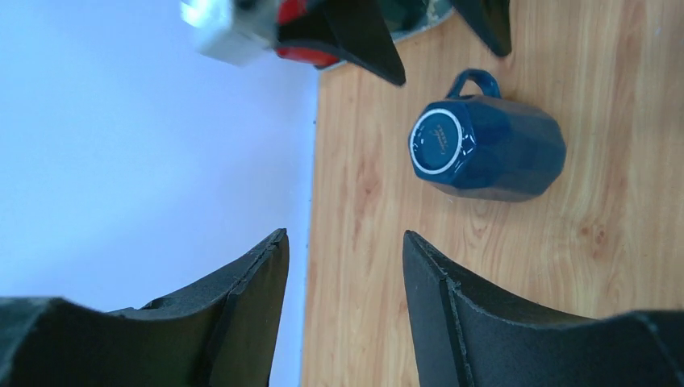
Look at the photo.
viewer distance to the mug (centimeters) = 23.0
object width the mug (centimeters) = 8.7
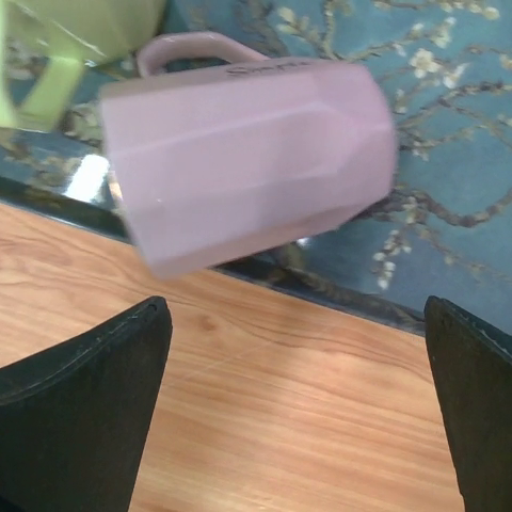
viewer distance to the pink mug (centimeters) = 16.9
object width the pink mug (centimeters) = 11.1
